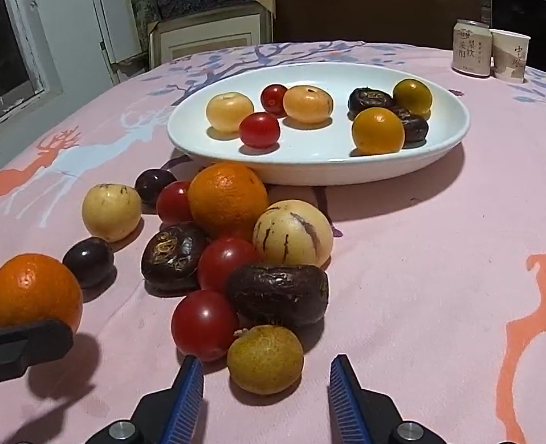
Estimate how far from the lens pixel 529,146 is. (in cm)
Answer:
Around 27.0 cm.
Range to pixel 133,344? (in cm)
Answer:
15.3 cm.
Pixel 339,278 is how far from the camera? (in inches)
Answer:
6.8 in or so.
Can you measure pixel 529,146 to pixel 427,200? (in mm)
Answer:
Just about 169 mm.
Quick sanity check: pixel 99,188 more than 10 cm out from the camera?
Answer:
yes
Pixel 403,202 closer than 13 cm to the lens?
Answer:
no
